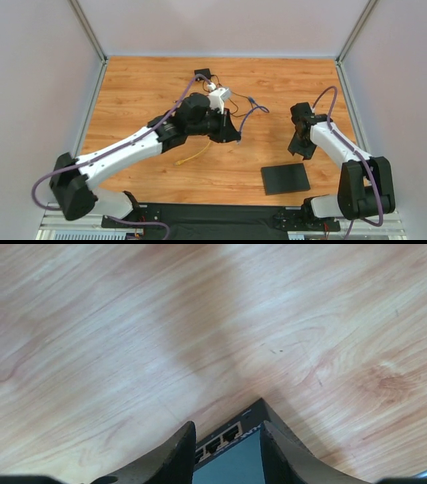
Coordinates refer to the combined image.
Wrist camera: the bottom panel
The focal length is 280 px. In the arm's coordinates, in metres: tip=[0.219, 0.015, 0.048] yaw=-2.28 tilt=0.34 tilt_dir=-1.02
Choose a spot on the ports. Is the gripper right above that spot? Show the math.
Ports: pixel (217, 441)
Where the gripper would land: (222, 395)
Error right in the picture ≈ -0.005 m
Error up in the picture ≈ -0.028 m
Picture right, in the arm's axes = (cos(yaw), sin(yaw)) = (cos(-2.28), sin(-2.28)) = (-0.651, -0.759)
Picture up, in the arm's axes = (-sin(yaw), cos(yaw)) = (0.759, -0.651)
Move = error right × picture right + error up × picture up = -0.005 × (-0.651, -0.759) + (-0.028) × (0.759, -0.651) = (-0.018, 0.022) m
Goal = tip + move = (0.219, 0.015) + (-0.018, 0.022) = (0.201, 0.037) m
Length of the move = √((-0.018)² + 0.022²) = 0.028 m
Lined up (within 0.02 m)? 0.028 ≥ 0.02, so no
